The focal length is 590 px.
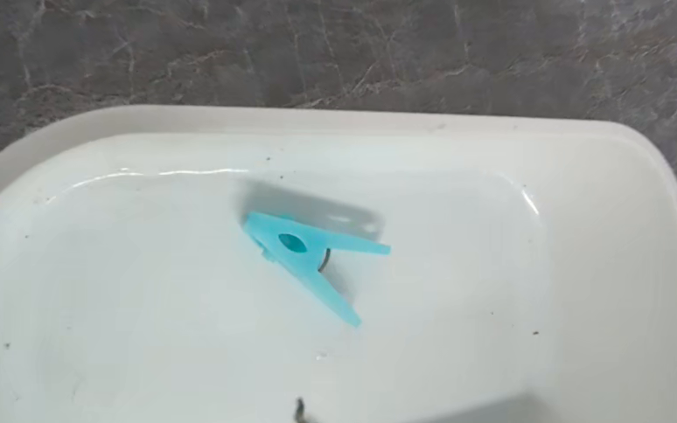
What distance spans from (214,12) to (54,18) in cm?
5.0

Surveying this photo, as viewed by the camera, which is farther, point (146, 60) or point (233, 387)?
point (233, 387)

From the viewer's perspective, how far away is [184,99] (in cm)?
19.1

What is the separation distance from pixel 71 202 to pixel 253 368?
8.0cm

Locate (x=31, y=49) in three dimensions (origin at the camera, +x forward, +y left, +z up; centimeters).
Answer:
(16.8, 9.1, 4.6)

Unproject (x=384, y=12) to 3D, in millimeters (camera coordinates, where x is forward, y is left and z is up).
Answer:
(223, -18, 74)

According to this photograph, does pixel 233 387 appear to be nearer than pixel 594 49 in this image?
Yes

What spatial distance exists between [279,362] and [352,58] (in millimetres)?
107

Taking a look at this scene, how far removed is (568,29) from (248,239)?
18.0 centimetres

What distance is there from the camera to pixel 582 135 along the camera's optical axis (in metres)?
0.192

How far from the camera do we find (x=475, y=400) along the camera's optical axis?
26.0 cm

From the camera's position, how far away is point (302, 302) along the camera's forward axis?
214 mm

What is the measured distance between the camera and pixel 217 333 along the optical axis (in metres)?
0.201

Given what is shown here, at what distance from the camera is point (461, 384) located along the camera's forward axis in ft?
0.838

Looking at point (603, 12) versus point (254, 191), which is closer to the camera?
point (254, 191)

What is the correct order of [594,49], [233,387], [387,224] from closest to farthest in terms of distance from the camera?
1. [233,387]
2. [387,224]
3. [594,49]

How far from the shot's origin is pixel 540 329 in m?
0.264

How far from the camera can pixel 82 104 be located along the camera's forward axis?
0.176m

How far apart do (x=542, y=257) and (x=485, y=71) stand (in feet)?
0.256

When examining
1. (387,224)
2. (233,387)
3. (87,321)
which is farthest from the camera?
(387,224)

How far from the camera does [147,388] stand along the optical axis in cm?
19.2

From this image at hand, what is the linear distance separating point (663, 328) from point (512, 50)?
0.118m

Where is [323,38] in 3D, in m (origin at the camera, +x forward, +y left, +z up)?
(0.212, 0.006, 0.061)
